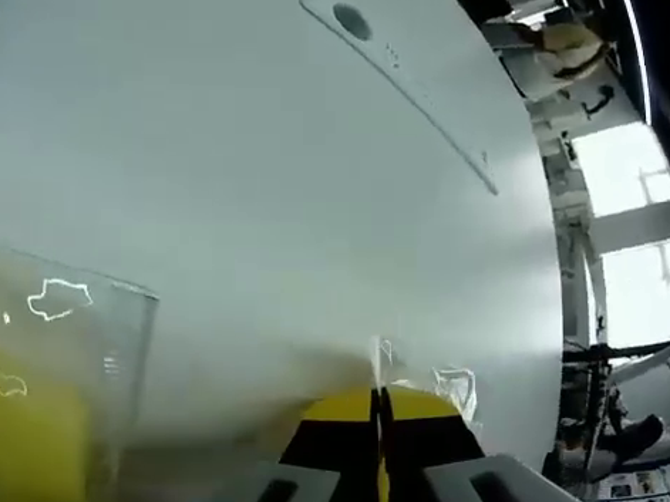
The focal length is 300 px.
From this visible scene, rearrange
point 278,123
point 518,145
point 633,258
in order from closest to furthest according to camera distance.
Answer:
point 278,123, point 518,145, point 633,258

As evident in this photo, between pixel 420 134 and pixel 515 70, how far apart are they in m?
1.70

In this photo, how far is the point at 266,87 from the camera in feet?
0.43

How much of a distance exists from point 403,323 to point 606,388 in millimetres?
735

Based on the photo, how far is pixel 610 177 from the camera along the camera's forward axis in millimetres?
3253

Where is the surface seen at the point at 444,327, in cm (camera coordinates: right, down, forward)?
(7.4, 5.4, 19.4)

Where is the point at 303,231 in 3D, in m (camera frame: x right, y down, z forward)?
(-0.014, -0.009, 0.134)

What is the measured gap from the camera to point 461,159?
0.27 m

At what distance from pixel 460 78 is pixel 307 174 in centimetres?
31.9

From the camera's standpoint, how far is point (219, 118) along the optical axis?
11.3 cm

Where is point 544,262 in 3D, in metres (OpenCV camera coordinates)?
(0.376, 0.022, 0.451)

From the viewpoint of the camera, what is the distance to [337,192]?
0.15m

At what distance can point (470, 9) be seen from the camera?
1.67 m

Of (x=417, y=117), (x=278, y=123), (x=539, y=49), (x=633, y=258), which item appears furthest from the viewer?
(x=633, y=258)

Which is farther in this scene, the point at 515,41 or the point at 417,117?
the point at 515,41

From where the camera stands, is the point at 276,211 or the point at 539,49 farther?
the point at 539,49

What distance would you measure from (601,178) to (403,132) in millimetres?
5438

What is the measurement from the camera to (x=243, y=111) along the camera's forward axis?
0.399ft

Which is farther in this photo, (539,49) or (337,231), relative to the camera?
(539,49)

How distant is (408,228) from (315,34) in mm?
143

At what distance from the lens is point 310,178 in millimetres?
141

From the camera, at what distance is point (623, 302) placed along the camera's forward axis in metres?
2.77

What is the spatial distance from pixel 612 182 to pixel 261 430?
5.58 m
